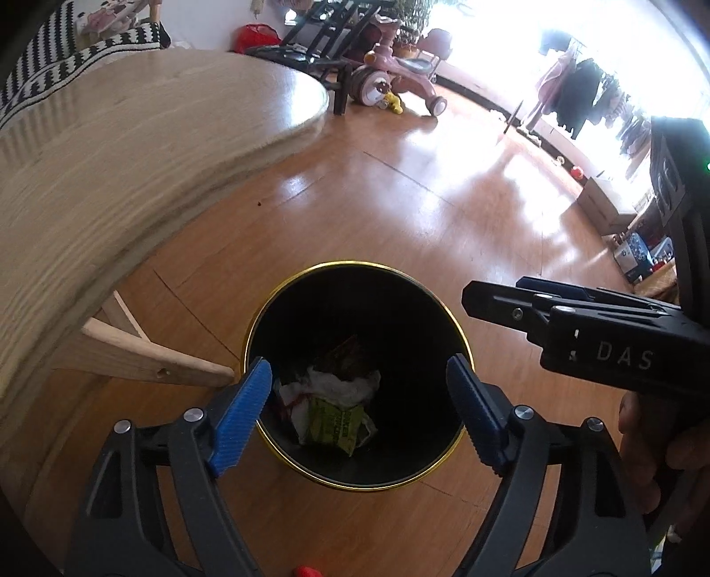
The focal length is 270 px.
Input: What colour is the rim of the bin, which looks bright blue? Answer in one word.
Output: Yellow
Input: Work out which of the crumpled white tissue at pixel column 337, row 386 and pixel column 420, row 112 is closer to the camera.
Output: The crumpled white tissue at pixel column 337, row 386
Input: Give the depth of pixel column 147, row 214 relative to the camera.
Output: 6.7 cm
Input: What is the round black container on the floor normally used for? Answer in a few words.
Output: Holding trash
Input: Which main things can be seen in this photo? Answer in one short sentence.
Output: A wooden table, a black trash bin with litter in it, a black chair, a pink ride-on toy, hanging clothes and a gripper are in view.
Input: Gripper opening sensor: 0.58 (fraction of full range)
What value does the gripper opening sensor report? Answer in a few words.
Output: 0.58 of full range
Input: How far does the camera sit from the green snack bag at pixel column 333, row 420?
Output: 38.2 cm
